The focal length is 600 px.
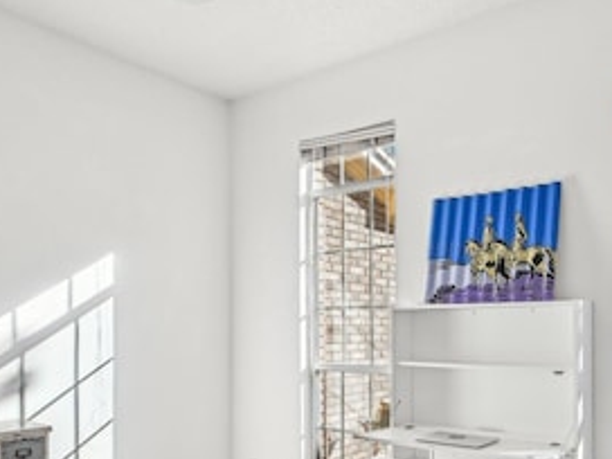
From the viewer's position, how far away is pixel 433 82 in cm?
342

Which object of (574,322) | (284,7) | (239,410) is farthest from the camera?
(239,410)

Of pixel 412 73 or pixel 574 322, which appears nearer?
pixel 574 322

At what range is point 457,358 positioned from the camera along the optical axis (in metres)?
3.04

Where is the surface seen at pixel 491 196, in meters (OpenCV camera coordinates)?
(0.95, -0.15, 3.03)

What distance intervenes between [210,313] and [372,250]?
4.15 ft

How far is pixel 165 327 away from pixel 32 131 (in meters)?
1.33

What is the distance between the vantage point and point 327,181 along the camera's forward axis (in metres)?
4.04

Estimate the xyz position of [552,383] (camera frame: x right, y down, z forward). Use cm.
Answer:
(117, 73, 266)

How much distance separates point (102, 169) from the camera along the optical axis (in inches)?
151

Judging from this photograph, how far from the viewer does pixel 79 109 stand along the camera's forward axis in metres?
3.77

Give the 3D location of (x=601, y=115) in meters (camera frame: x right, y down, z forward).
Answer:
(1.36, -0.51, 2.72)

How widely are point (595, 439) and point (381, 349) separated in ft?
4.66

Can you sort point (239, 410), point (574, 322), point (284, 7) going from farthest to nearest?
point (239, 410) → point (284, 7) → point (574, 322)

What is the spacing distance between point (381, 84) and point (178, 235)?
1625 millimetres

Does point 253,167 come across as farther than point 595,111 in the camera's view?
Yes

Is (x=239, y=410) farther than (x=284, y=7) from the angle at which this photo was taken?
Yes

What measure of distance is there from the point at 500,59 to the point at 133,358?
107 inches

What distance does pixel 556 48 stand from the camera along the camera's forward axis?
9.62 ft

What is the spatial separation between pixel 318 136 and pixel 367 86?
1.49ft

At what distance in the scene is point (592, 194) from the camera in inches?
106

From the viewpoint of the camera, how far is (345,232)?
3.93 meters

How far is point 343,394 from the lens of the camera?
12.4 feet
